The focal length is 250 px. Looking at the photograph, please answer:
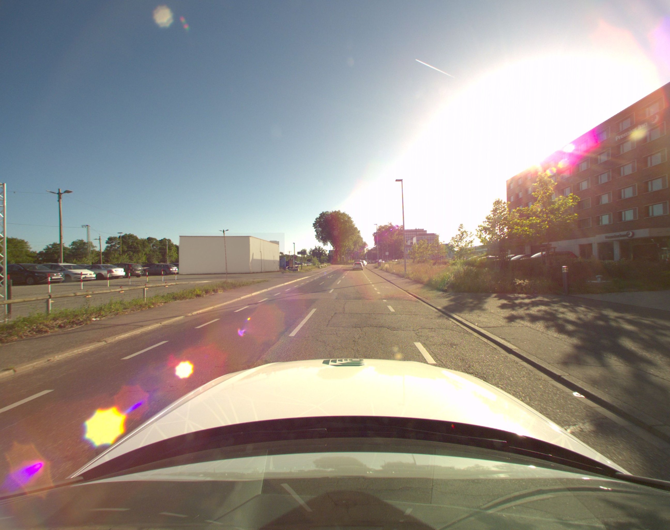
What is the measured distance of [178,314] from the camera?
7871 mm

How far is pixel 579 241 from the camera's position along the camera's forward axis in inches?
1612

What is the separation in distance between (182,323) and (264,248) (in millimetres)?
17800

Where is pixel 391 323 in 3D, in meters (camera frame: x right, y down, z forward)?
(1.24, 1.41, 6.01)

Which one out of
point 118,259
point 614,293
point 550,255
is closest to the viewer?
point 614,293

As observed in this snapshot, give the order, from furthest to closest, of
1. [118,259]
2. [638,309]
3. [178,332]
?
1. [118,259]
2. [638,309]
3. [178,332]

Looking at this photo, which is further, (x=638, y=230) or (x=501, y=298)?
(x=638, y=230)

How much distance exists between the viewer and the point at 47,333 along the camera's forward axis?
584 centimetres

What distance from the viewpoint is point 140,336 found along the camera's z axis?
570 centimetres

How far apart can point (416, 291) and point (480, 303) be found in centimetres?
392

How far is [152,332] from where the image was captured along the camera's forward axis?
5.95 m

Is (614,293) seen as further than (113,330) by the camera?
Yes

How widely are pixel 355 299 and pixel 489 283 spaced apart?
6791mm

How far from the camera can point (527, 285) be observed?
10516 mm

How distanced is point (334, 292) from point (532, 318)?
775 cm

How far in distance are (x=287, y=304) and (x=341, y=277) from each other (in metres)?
13.2

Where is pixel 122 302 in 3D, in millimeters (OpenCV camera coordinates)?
(-7758, 1370, 8974)

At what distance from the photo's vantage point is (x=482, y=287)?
1117cm

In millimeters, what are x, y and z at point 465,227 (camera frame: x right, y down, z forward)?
(15576, -4399, 30913)

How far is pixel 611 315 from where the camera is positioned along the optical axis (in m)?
5.99

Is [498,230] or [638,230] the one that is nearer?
[498,230]

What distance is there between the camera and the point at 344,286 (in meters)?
14.6

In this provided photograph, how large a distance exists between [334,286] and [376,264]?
37.1m
